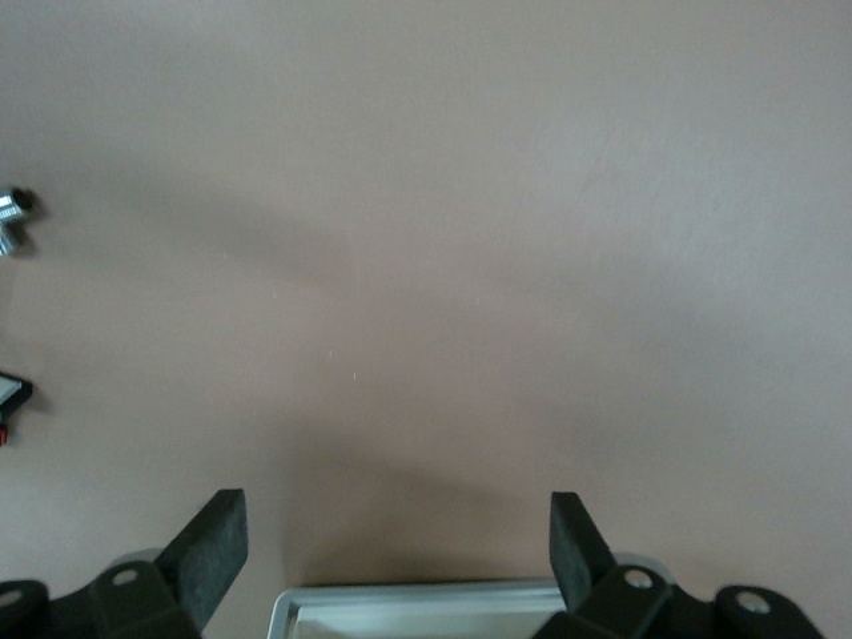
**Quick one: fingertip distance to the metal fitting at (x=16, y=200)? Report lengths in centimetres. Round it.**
33 cm in a straight line.

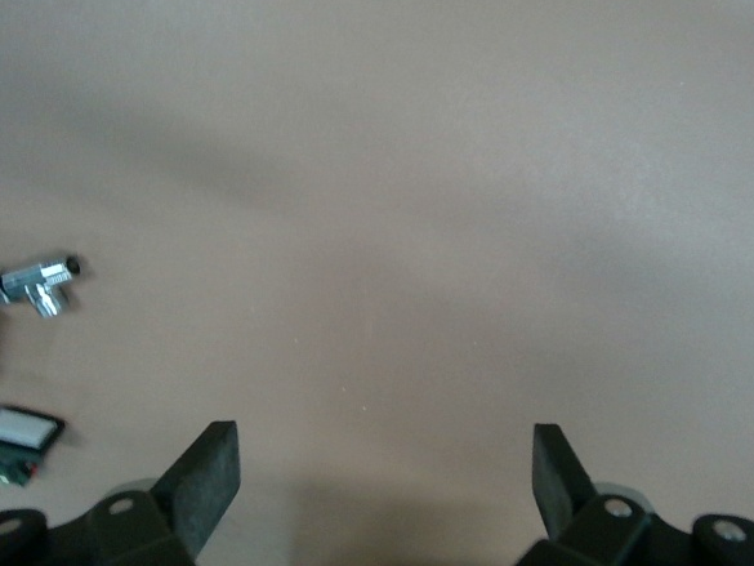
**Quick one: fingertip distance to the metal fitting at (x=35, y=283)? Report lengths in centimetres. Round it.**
32 cm in a straight line.

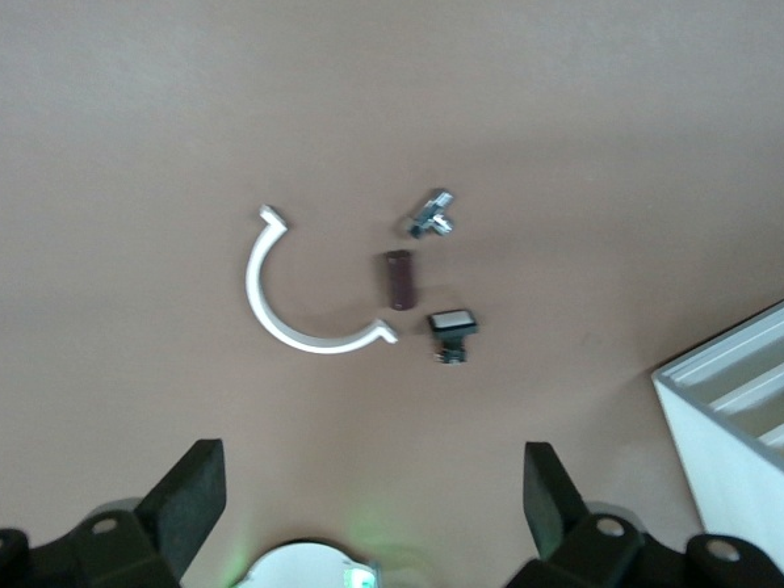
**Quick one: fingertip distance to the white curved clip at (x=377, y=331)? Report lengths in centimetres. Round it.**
40 cm in a straight line.

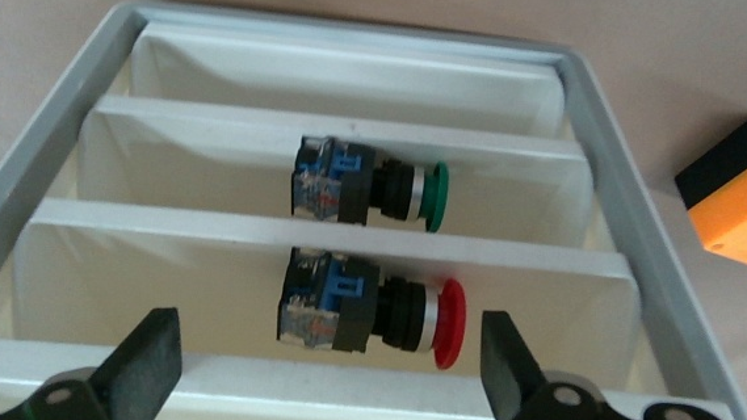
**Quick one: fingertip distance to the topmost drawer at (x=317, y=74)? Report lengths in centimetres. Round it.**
19 cm in a straight line.

